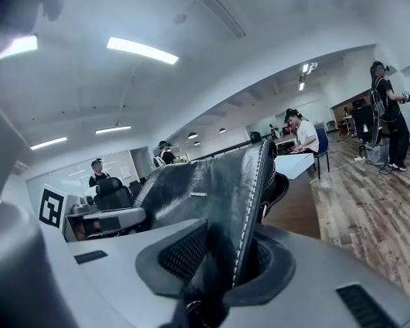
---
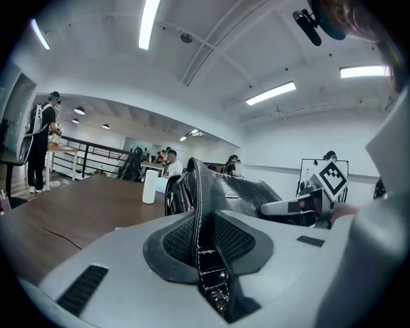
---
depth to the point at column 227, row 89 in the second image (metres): 2.48
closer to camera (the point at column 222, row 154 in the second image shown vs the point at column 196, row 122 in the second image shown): point at column 196, row 122 in the second image shown
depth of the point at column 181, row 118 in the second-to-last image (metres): 3.67
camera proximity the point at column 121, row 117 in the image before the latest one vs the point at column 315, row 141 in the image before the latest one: point at column 315, row 141 in the image before the latest one
